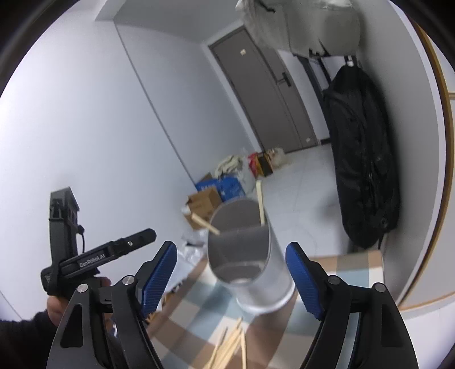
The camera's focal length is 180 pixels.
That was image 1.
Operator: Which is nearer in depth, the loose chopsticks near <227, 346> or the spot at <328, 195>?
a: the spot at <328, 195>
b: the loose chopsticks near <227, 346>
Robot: b
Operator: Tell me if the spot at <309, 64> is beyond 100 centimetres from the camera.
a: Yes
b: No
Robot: b
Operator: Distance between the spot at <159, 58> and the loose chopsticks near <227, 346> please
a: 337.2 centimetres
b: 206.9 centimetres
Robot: b
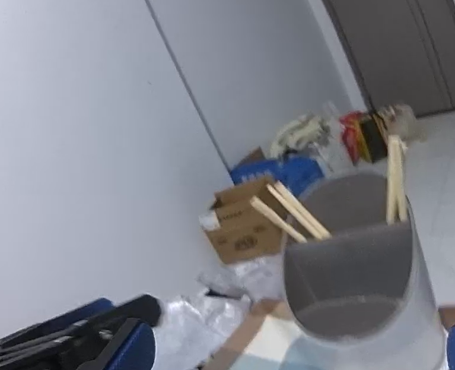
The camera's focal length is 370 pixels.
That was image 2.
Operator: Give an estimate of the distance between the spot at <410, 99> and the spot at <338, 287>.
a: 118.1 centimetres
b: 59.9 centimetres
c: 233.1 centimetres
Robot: c
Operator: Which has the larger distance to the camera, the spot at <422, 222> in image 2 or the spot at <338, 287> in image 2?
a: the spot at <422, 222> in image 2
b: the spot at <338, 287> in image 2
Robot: a
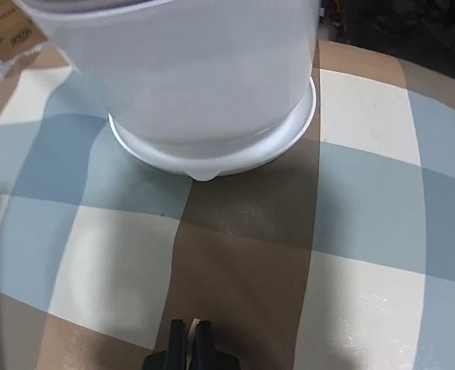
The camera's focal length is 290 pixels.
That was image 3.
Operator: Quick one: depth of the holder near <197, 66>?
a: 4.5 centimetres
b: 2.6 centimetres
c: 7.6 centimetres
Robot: c
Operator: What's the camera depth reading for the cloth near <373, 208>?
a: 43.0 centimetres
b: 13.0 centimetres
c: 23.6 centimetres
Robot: b
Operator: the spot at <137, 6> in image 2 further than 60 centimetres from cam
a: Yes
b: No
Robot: a
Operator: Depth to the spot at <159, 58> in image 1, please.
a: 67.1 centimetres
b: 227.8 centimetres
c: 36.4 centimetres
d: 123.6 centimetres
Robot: d
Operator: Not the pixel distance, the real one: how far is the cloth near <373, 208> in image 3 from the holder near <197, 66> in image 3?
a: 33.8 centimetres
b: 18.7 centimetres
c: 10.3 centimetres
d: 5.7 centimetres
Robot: c
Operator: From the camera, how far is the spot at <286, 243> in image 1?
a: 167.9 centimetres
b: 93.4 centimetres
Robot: b
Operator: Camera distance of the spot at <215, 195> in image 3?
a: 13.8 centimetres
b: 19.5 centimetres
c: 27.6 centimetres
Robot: a
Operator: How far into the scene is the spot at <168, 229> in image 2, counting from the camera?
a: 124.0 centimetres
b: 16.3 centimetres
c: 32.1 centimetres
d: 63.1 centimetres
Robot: a
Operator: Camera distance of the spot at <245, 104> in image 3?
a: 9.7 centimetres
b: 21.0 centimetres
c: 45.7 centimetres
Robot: a
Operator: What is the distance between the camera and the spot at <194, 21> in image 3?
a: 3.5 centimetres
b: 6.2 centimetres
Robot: b
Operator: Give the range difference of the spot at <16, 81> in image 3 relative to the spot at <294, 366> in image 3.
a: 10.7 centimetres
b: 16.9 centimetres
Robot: a
